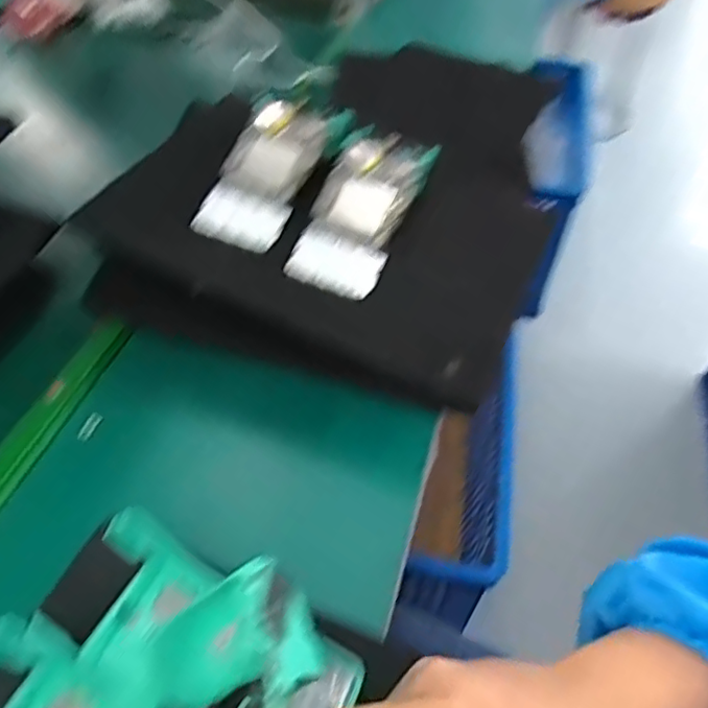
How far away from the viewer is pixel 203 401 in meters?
0.569

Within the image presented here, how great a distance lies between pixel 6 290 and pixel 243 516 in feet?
0.972

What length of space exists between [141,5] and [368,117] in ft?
1.262

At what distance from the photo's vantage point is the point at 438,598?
2.437 feet

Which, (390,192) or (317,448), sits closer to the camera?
(390,192)

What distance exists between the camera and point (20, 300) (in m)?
0.552

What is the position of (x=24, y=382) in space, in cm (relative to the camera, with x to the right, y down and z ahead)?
(-30.3, 2.6, 56.2)

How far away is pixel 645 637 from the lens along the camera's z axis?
0.301 metres

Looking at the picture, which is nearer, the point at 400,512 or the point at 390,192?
the point at 390,192

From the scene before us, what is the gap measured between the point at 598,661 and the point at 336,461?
0.310m

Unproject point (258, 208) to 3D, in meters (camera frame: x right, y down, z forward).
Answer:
(-0.075, -0.114, 0.480)

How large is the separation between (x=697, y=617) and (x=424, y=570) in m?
0.470

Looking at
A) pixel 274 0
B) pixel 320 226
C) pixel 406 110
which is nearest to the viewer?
pixel 320 226

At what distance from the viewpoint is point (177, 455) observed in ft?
1.879

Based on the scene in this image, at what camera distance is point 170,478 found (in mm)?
573

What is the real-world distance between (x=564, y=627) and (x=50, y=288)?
173.9 cm

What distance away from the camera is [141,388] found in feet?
1.846

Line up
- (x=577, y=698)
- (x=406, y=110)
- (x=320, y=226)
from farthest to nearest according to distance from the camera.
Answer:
(x=406, y=110), (x=320, y=226), (x=577, y=698)

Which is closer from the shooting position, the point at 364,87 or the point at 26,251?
the point at 26,251

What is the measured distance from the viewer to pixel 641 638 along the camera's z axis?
0.299 metres

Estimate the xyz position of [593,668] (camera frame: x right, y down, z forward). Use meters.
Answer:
(0.110, 0.144, 0.280)

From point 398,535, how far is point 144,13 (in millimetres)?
874

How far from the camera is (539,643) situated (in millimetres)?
1784
